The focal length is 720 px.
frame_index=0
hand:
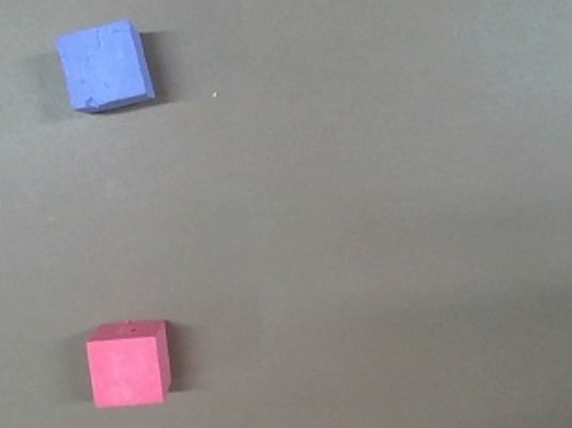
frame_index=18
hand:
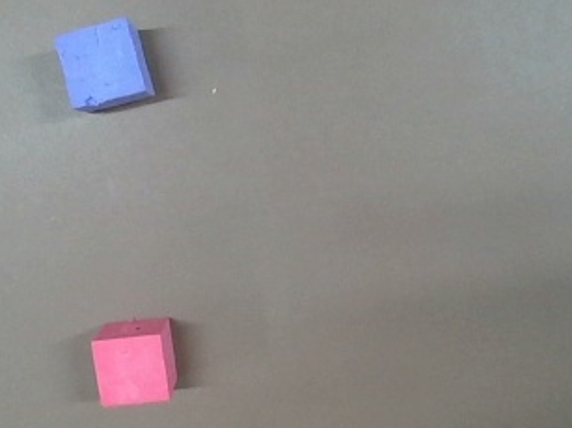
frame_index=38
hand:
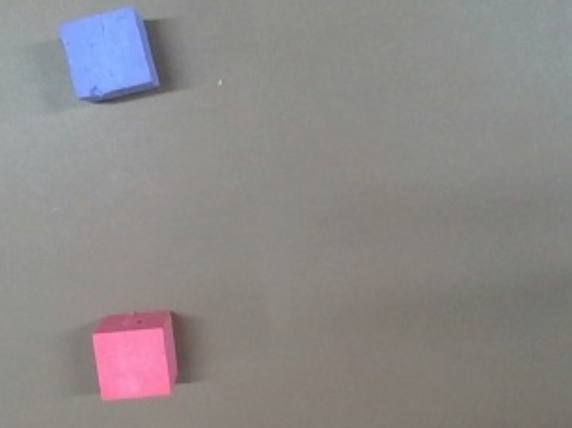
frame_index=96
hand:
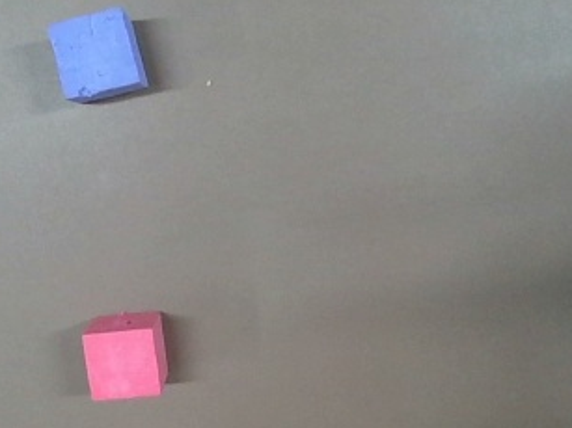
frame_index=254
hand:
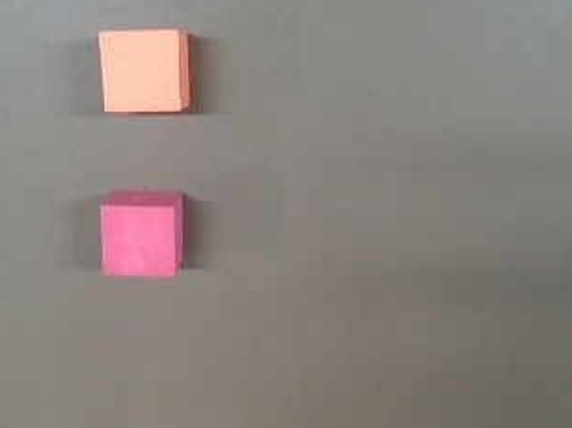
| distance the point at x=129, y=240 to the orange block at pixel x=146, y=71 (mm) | 135 |
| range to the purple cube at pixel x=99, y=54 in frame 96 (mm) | 567 |
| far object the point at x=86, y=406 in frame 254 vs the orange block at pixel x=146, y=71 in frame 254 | point at x=86, y=406 in frame 254 |
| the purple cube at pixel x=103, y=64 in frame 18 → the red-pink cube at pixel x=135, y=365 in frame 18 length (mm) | 249 |
